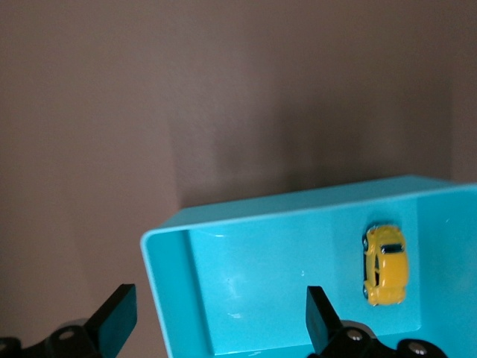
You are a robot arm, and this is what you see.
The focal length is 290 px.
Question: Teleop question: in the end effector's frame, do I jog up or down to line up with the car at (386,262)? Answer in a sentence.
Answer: In the gripper frame, pointing straight at the car at (386,262) requires the gripper to move down.

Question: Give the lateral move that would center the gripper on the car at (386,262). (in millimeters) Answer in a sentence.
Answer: The left/right gap between the gripper fingers and the car at (386,262) measures 179 millimeters right.

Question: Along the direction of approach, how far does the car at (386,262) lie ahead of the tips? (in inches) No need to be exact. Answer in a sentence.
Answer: Along the gripper's pointing direction, the car at (386,262) lies ahead of the fingertips by 7 inches.

